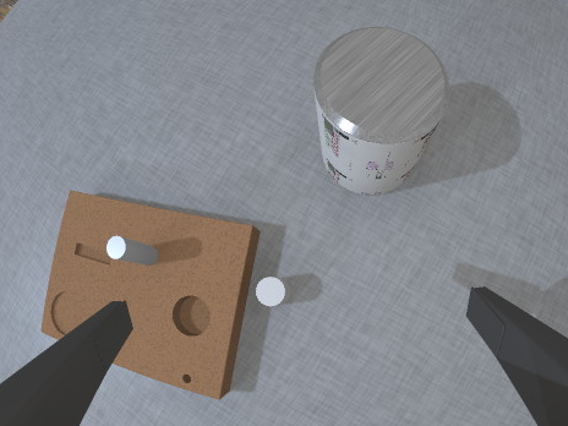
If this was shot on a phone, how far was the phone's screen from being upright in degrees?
76°
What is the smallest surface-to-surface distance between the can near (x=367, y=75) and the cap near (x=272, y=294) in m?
0.082m
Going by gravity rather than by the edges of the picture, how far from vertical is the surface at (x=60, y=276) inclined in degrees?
90°
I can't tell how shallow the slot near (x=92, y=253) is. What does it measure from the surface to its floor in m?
0.005m
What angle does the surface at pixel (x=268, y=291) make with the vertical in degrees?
90°
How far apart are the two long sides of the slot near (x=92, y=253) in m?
0.010m
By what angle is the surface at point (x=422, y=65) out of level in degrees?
0°
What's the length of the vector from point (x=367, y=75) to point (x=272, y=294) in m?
0.150m
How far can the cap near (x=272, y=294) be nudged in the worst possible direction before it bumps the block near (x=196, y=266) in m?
0.011m
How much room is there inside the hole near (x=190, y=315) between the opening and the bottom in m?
0.013m
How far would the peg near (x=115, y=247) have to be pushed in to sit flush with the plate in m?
0.047m
